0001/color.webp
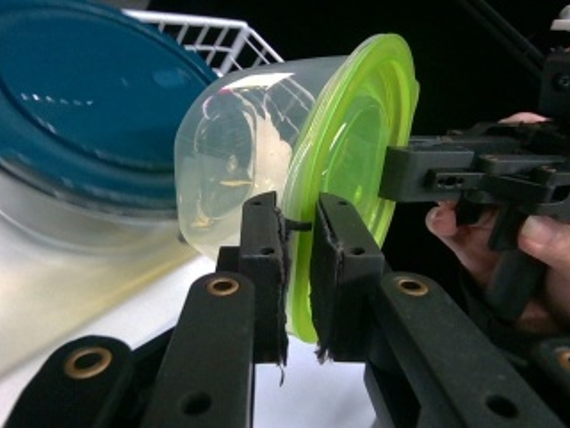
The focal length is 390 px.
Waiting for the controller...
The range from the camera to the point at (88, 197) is 148 mm.
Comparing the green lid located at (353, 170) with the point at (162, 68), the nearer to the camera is the green lid located at (353, 170).
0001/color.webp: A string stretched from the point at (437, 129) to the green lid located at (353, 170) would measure 1050 mm.
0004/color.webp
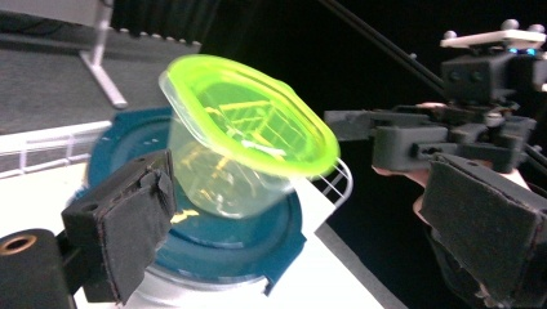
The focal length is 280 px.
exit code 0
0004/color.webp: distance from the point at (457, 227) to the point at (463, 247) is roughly 6 mm
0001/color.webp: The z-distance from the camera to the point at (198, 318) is 62 mm.
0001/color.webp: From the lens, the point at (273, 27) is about 1284 mm away.
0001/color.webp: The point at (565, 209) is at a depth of 176 mm.
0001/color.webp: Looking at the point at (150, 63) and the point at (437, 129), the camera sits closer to the point at (150, 63).
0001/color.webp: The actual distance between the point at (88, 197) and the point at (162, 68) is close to 110 mm.
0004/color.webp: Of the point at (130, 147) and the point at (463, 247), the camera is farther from the point at (130, 147).
